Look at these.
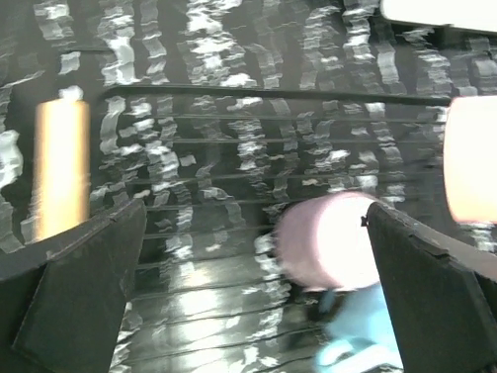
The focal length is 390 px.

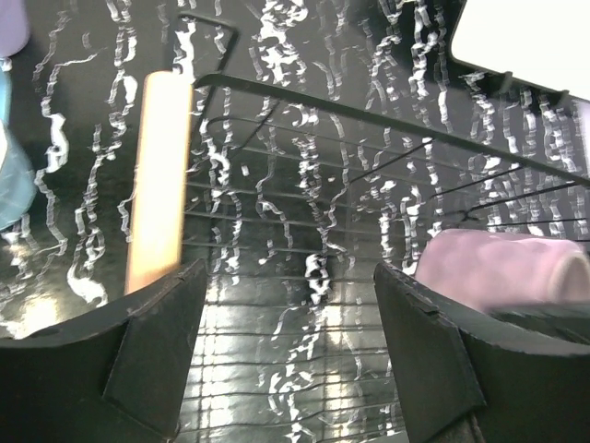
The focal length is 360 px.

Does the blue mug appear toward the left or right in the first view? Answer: right
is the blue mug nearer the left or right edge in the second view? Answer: left
